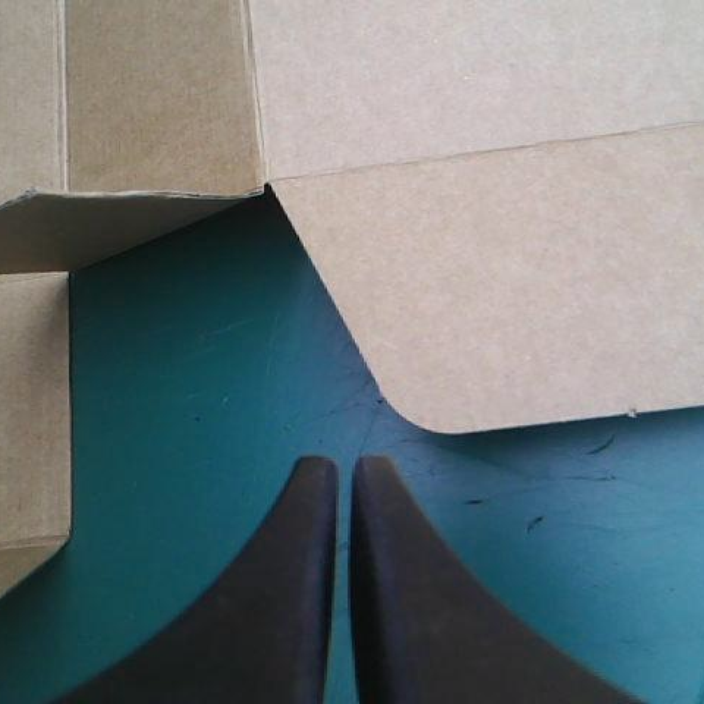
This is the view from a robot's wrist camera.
Lining the jaws up with the smooth teal-green table cover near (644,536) requires a translation of 91 mm to the right and 65 mm down.
Counting only the direction the gripper points, the smooth teal-green table cover is ahead of the jaw tips by 79 mm.
